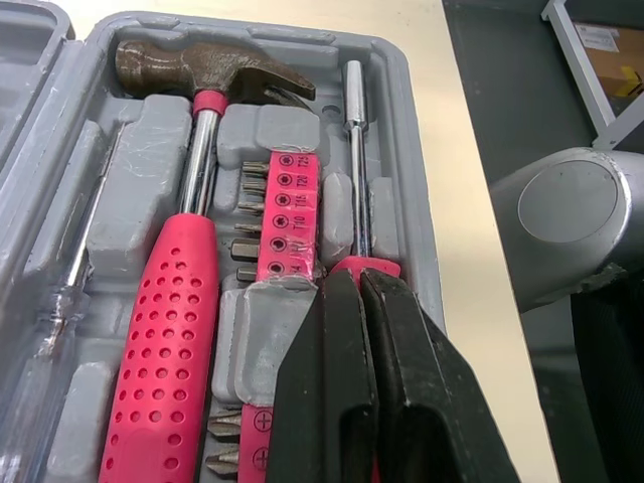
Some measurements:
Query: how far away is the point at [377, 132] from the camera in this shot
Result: About 14.8 centimeters
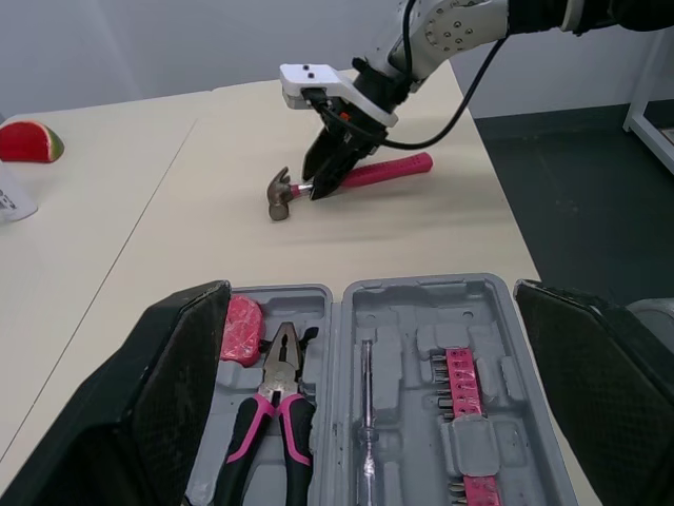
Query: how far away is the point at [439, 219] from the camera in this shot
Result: About 38.2 centimeters
